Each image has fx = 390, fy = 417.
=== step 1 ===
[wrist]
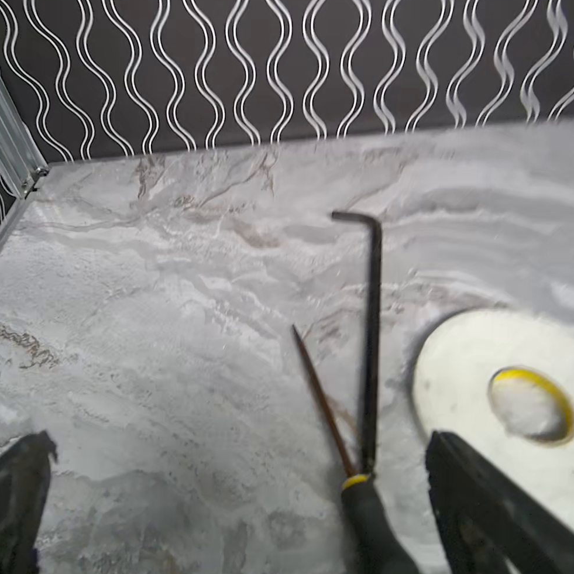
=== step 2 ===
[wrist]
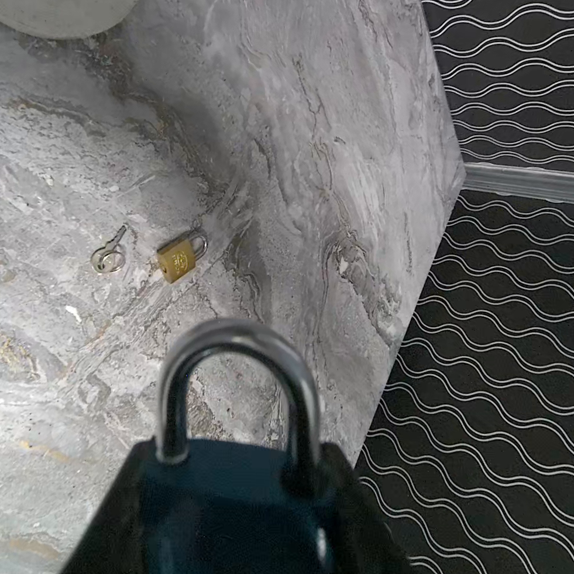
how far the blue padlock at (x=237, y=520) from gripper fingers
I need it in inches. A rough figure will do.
1

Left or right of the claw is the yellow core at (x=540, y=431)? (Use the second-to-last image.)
right

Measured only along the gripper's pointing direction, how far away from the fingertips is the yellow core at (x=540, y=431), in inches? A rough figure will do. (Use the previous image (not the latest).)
3

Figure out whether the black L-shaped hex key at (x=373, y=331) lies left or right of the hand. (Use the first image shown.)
right

